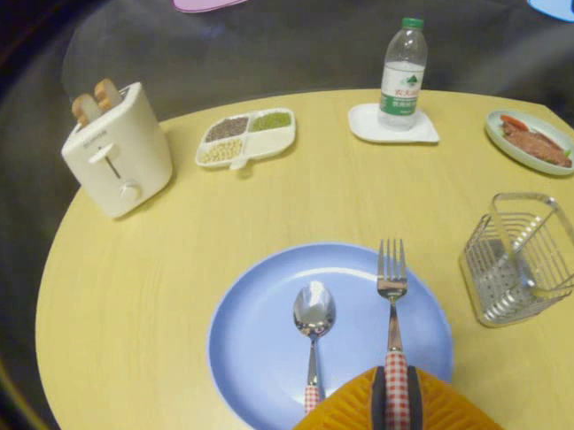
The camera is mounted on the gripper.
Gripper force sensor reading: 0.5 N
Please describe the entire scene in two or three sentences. A blue plate holding a spoon lies near the front of a yellow table, with a fork above it at the orange gripper. Around it are a white toaster with bread, a divided tray of seeds or grains, a bottle with a green cap on a white dish, a plate of food and a metal wire basket. The background is covered in dark material.
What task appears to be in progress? The gripper appears to be handling a fork over a plate.
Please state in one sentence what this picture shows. The picture shows a yellow tabletop set with tableware, food items and a toaster, viewed from a camera near a gripper.
Can you tell if the spoon at (314,318) is more than 580mm away from the camera? Reply YES or NO. NO
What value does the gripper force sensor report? 0.5 N
